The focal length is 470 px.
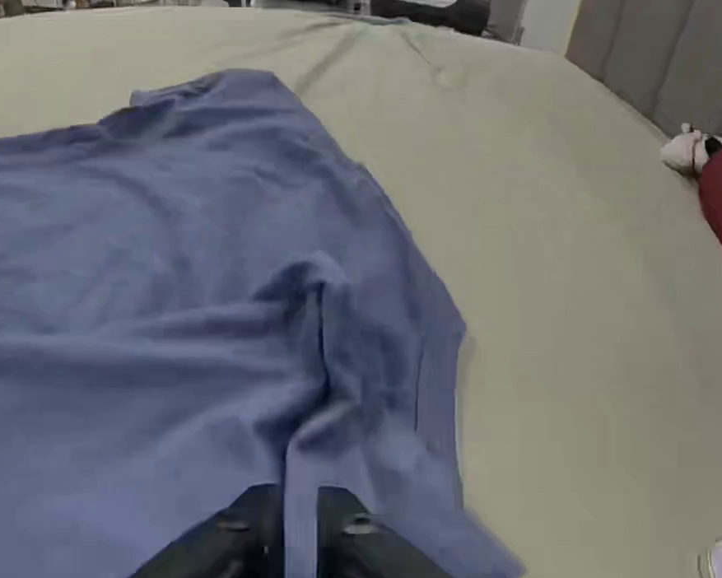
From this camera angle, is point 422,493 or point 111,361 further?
point 111,361

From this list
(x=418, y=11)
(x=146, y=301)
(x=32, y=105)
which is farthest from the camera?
(x=418, y=11)

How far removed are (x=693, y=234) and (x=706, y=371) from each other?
20.1 cm

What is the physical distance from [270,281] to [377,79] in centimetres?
38.0

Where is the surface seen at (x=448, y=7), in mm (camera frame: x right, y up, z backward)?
(529, 1573, -2324)

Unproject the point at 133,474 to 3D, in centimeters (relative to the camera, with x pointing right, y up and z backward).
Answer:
(-8.6, -7.2, -15.7)

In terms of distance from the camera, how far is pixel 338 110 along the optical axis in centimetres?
42.8

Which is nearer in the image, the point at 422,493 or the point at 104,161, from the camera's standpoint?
the point at 422,493

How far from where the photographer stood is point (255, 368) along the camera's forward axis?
0.197 meters

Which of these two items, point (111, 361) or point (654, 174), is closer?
point (111, 361)

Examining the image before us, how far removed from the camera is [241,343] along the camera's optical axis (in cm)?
20.9

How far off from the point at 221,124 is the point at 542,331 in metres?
0.285

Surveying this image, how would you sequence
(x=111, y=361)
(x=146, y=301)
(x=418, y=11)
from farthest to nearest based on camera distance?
1. (x=418, y=11)
2. (x=146, y=301)
3. (x=111, y=361)

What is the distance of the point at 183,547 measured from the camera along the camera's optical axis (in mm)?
76

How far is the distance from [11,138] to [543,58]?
0.888 m

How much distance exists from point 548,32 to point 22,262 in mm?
3135

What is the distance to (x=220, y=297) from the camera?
0.230 m

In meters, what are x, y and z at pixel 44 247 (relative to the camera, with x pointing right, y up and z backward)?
(-0.184, 0.024, -0.232)

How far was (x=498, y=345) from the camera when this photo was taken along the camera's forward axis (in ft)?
0.811

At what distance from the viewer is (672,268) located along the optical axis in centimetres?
34.4

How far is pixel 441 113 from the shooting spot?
471 millimetres

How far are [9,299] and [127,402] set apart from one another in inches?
3.84

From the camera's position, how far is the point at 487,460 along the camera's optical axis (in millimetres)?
196
